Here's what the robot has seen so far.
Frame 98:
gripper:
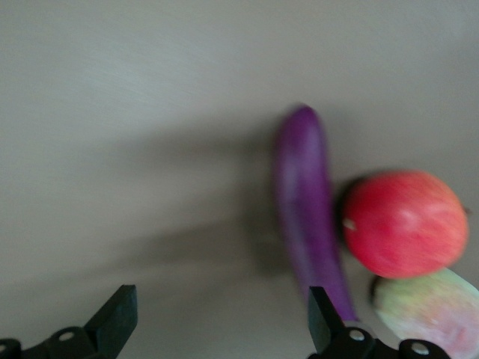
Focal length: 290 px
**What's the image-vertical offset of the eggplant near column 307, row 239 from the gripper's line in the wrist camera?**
Up 16 mm.

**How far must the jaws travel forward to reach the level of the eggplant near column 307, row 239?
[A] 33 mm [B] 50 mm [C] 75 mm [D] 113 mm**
[B] 50 mm

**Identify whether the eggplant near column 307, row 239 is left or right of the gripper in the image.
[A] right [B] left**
[A] right

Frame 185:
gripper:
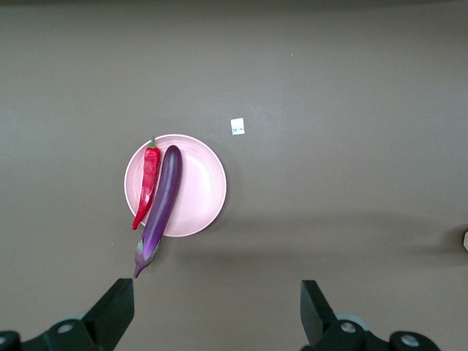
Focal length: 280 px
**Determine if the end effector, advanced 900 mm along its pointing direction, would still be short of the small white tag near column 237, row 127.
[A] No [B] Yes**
[A] No

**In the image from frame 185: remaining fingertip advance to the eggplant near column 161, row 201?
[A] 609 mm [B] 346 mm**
[B] 346 mm

